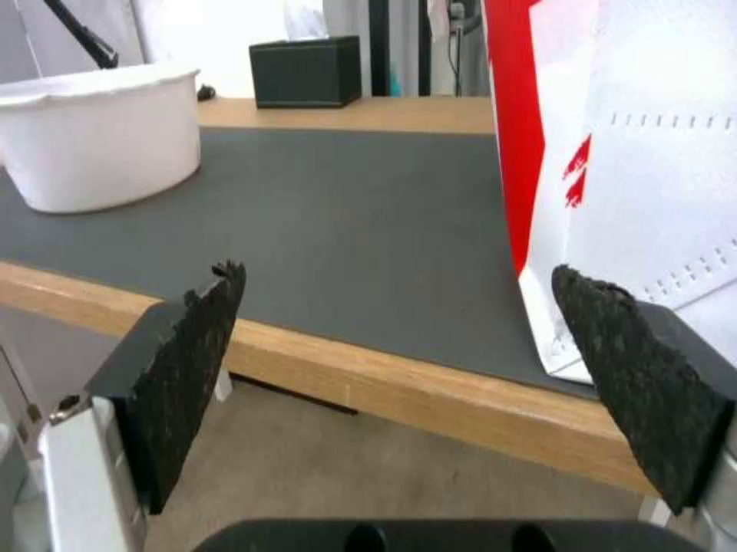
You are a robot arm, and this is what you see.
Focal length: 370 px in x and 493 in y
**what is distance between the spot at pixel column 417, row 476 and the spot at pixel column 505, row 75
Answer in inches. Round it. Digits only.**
42

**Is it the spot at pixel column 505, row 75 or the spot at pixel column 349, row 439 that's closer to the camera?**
spot at pixel column 505, row 75

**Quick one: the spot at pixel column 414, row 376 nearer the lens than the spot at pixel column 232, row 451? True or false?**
true

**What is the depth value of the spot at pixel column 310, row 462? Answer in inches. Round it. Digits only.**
46

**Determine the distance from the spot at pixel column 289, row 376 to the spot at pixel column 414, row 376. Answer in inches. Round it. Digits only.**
3

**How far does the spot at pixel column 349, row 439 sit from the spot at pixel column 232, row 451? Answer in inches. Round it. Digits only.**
15

